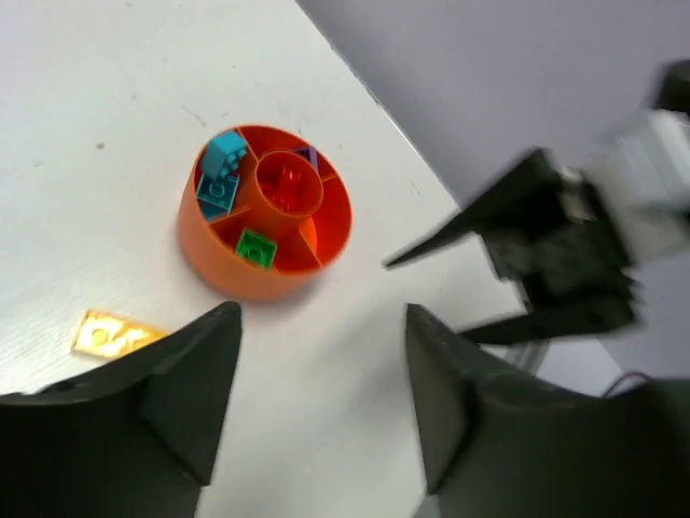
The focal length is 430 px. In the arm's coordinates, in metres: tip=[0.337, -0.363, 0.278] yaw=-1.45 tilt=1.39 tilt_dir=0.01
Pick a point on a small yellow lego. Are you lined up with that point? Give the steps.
Small yellow lego: pixel (106, 335)
Where the gripper would land if lowered straight down: (167, 407)
Error right in the picture ≈ -0.058 m
Error up in the picture ≈ 0.052 m
Picture right, in the arm's axes = (cos(yaw), sin(yaw)) = (cos(-1.45), sin(-1.45)) = (0.121, -0.993)
Picture up, in the arm's axes = (-sin(yaw), cos(yaw)) = (0.993, 0.121)
Move = error right * picture right + error up * picture up = -0.058 * (0.121, -0.993) + 0.052 * (0.993, 0.121) = (0.045, 0.064) m
New position = tip + move = (0.337, -0.363) + (0.045, 0.064) = (0.382, -0.299) m
Length of the move = sqrt(0.045^2 + 0.064^2) = 0.078 m
Lined up (within 0.02 m)? 0.078 >= 0.02, so no
